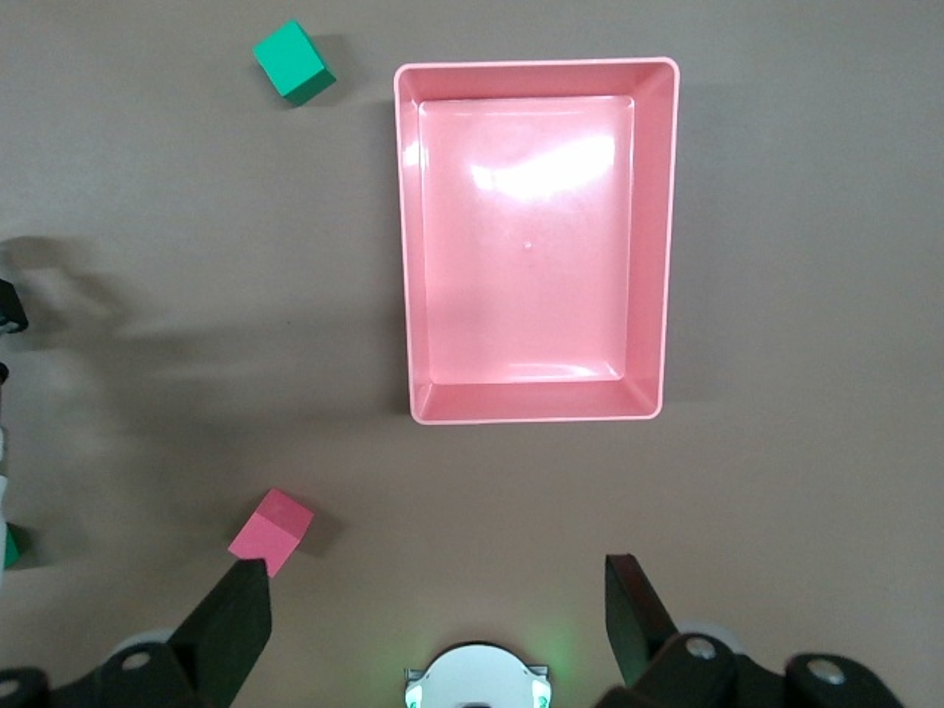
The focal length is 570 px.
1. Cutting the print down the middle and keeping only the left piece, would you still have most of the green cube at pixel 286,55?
Yes
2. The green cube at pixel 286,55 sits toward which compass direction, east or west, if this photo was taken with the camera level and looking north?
West
